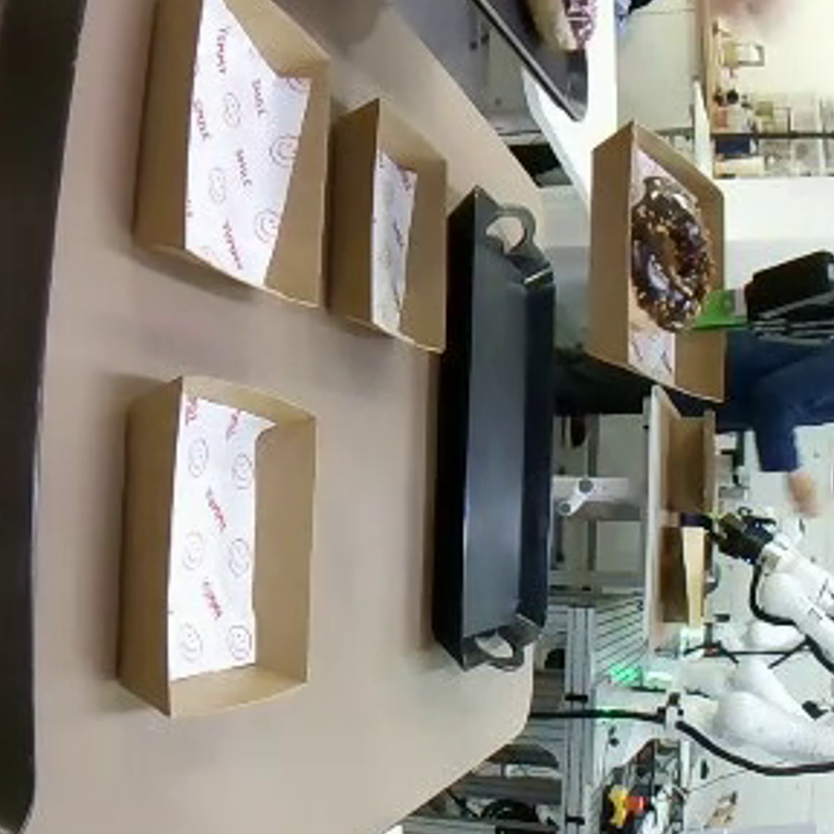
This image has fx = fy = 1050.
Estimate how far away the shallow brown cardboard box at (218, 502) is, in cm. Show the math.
Actual size ≈ 15.8 cm
Opposite edges: (211, 709), (223, 382)
Size in the image = √((223 − 211)² + (709 − 382)²) = 327 px
Distance from the camera = focal length × actual size ÷ size in the image = 1050 × 15.8 ÷ 327 = 50.7 cm
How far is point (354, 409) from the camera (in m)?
0.657
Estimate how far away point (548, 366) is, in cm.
105.6
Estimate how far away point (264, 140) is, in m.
0.514
